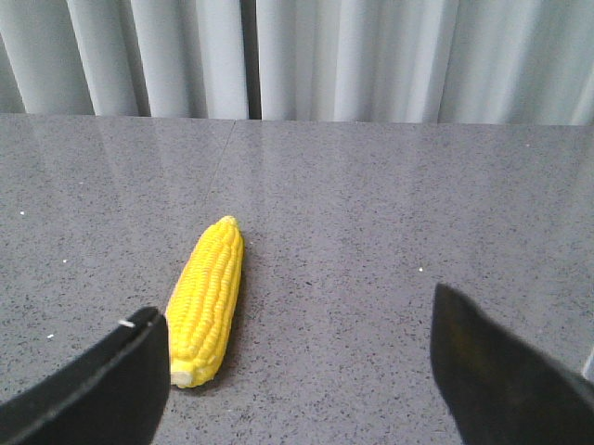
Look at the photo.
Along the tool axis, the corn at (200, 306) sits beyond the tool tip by 182mm.
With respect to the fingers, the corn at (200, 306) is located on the left.
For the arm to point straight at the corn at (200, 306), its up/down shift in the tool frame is 106mm down.
